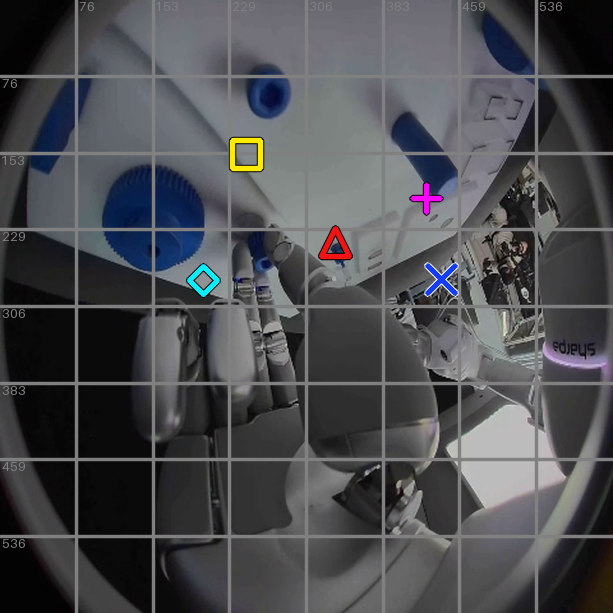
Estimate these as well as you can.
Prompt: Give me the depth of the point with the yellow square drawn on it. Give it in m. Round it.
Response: 0.07

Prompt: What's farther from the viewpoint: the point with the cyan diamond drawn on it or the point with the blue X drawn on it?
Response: point with the blue X drawn on it

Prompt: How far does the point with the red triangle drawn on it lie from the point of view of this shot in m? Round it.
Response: 0.17

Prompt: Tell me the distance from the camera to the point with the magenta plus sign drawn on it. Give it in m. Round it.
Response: 0.14

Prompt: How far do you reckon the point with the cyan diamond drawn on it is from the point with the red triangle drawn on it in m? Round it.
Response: 0.13

